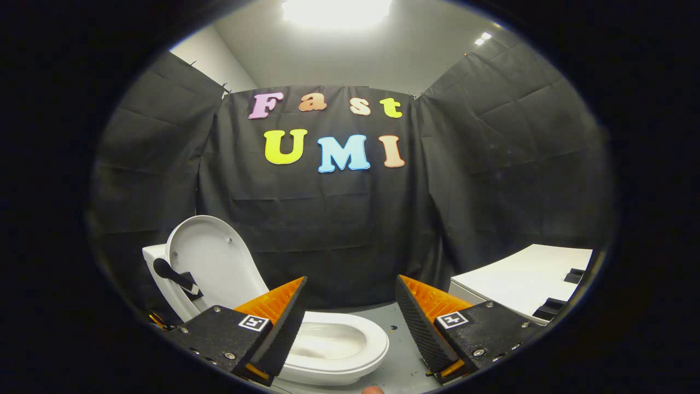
From the viewpoint of this photo, the surface at [309, 73] is 209 cm away.
For the surface at [249, 242] versus the surface at [394, 248], the deeper object is the surface at [394, 248].
In camera coordinates, the surface at [246, 186] has a depth of 103 cm.
